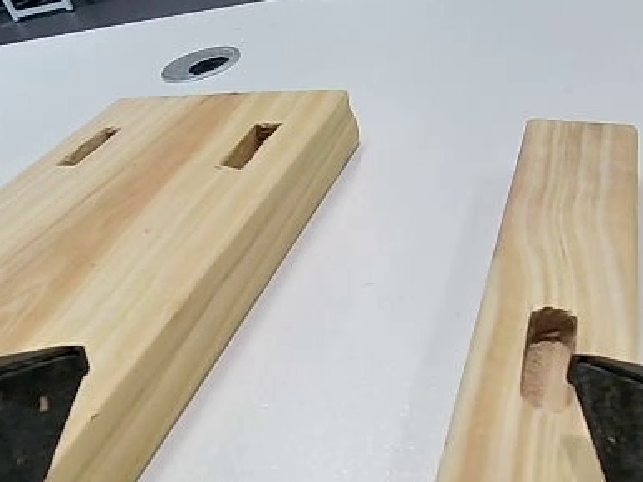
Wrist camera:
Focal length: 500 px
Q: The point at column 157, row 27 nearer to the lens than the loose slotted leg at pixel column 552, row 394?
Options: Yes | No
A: No
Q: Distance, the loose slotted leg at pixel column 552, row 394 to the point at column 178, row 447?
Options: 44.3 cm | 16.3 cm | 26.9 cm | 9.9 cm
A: 9.9 cm
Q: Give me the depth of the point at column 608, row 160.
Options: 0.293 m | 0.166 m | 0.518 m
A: 0.166 m
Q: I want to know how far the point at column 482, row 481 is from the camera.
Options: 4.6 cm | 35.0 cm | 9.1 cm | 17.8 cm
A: 9.1 cm
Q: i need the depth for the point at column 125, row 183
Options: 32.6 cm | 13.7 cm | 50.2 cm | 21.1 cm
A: 21.1 cm
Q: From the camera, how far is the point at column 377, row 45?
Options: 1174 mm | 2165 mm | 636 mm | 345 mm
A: 345 mm
